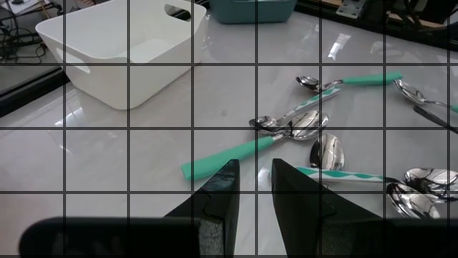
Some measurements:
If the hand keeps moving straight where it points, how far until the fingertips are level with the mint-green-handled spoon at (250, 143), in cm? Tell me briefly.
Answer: Around 15.0 centimetres forward.
